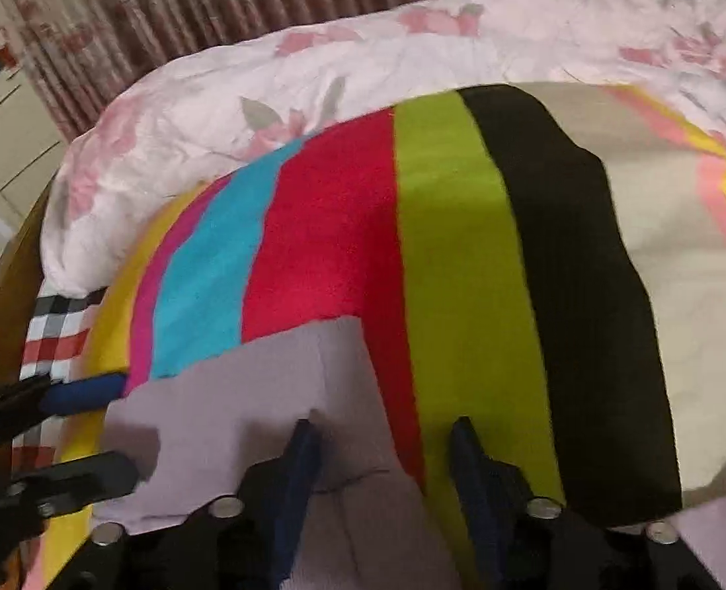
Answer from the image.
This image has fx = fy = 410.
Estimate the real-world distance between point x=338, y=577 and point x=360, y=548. roughly 0.4 inches
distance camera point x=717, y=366 That's 3.8 inches.
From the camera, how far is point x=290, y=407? Its depth is about 4.8 inches.
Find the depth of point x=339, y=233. 6.5 inches, roughly.
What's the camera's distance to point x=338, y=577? Looks like 3.4 inches.
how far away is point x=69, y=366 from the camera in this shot The camera is 16.3 inches from point x=69, y=366.
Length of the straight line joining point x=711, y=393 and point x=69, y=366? Close to 23.0 inches.
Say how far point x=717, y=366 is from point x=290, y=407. 5.7 inches
